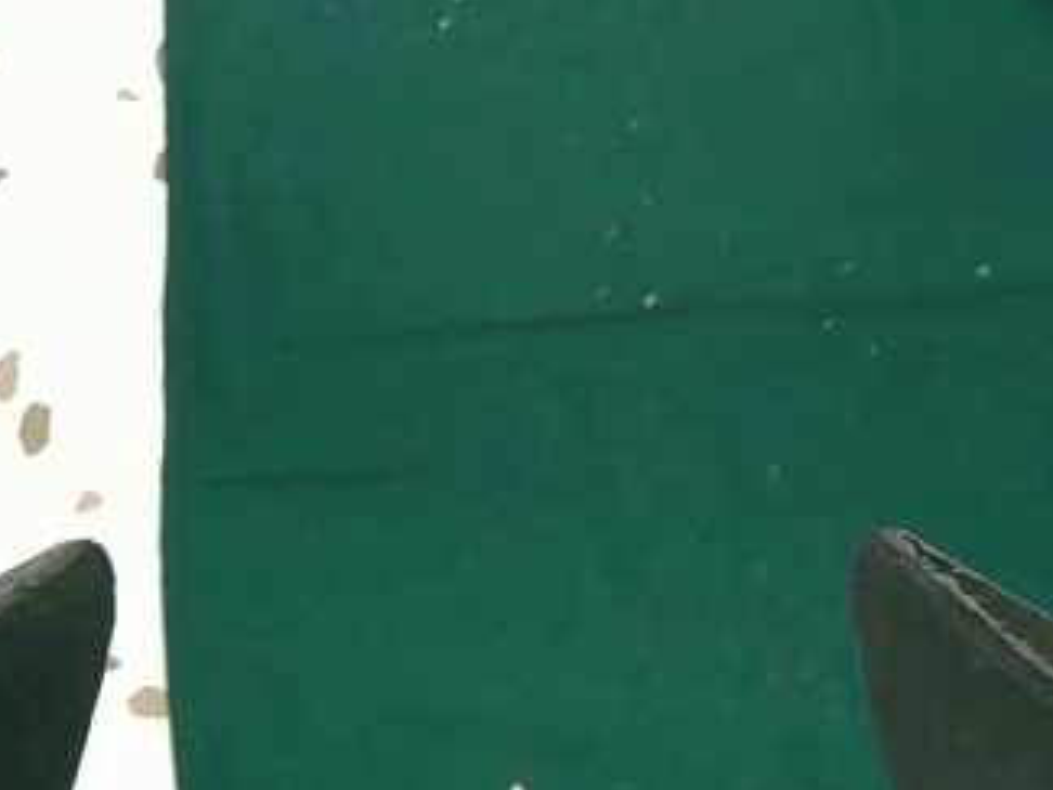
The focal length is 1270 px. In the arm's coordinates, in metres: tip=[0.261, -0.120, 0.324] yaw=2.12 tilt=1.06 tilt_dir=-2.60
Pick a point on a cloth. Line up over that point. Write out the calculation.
Cloth: pixel (674, 212)
Going straight down, the gripper lands at: (502, 605)
Offset right in the picture ≈ 0.063 m
Offset up in the picture ≈ 0.148 m
Picture right, in the arm's axes = (cos(yaw), sin(yaw)) = (cos(2.12), sin(2.12)) = (-0.522, 0.853)
Picture up, in the arm's axes = (-sin(yaw), cos(yaw)) = (-0.853, -0.522)
Move = offset right · picture right + offset up · picture up = 0.063 · (-0.522, 0.853) + 0.148 · (-0.853, -0.522) = (-0.159, -0.024) m
Target = tip + move = (0.261, -0.120) + (-0.159, -0.024) = (0.102, -0.144) m
Length of the move = √((-0.159)² + (-0.024)²) = 0.161 m
Lined up to begin with (within 0.02 m)? 0.161 ≥ 0.02, so no
